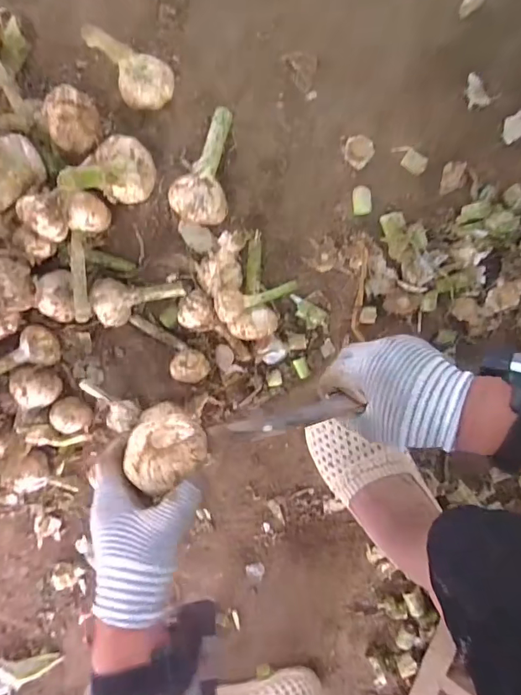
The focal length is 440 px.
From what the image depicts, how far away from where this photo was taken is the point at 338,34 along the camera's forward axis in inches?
18.87

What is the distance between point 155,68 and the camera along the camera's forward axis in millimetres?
449

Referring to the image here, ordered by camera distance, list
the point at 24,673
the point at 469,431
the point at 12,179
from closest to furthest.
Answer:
the point at 469,431
the point at 12,179
the point at 24,673

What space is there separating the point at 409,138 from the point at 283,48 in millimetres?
160

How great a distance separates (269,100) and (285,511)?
1.525ft

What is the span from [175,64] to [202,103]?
1.79 inches

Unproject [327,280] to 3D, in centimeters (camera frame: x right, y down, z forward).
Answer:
(7.6, -7.3, 50.2)

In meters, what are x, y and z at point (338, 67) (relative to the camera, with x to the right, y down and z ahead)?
(0.083, -0.289, 0.480)

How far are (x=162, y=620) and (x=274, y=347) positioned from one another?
0.955 feet

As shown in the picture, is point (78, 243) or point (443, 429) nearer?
point (443, 429)

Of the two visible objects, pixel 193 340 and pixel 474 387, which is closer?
pixel 474 387

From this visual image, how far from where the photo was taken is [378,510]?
44.6cm

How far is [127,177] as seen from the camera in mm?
457

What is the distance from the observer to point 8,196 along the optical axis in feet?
1.452

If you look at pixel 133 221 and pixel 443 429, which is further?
pixel 133 221

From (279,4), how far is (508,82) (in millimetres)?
250

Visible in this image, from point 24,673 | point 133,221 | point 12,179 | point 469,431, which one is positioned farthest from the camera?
point 24,673

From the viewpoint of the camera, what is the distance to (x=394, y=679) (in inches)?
20.99

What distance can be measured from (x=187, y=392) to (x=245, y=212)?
216 millimetres

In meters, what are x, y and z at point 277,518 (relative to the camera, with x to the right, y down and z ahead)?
(0.022, 0.213, 0.529)

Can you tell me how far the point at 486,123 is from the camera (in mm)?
478

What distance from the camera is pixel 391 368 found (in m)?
0.326

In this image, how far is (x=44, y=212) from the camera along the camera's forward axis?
1.431 feet
